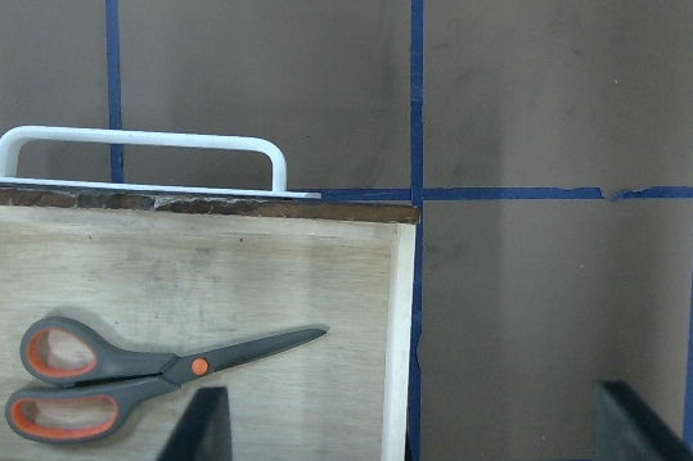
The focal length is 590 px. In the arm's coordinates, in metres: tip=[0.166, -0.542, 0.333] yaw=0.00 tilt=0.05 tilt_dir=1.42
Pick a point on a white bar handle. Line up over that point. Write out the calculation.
White bar handle: at (7, 152)
Going straight down, the gripper lands at: (379, 254)
Offset right in the image ≈ -0.215 m
Offset up in the image ≈ 0.069 m
Image right, in the arm's axes = (cos(yaw), sin(yaw)) = (cos(0.00), sin(0.00)) = (1.000, 0.000)
Image up, in the arm's axes = (-sin(yaw), cos(yaw)) = (0.000, 1.000)
Move = offset right × image right + offset up × image up = -0.215 × (1.000, 0.000) + 0.069 × (0.000, 1.000) = (-0.215, 0.069) m
Target = tip + move = (0.166, -0.542) + (-0.215, 0.069) = (-0.049, -0.473) m
Length of the move = √((-0.215)² + 0.069²) = 0.226 m
Already lined up (within 0.02 m)? 0.226 ≥ 0.02, so no
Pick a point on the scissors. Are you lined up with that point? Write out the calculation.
Scissors: at (100, 379)
Going straight down, the gripper lands at: (379, 254)
Offset right in the image ≈ -0.177 m
Offset up in the image ≈ -0.075 m
Image right, in the arm's axes = (cos(yaw), sin(yaw)) = (cos(0.00), sin(0.00)) = (1.000, 0.000)
Image up, in the arm's axes = (-sin(yaw), cos(yaw)) = (0.000, 1.000)
Move = offset right × image right + offset up × image up = -0.177 × (1.000, 0.000) + (-0.075) × (0.000, 1.000) = (-0.177, -0.075) m
Target = tip + move = (0.166, -0.542) + (-0.177, -0.075) = (-0.011, -0.617) m
Length of the move = √((-0.177)² + (-0.075)²) = 0.192 m
Lined up (within 0.02 m)? 0.192 ≥ 0.02, so no
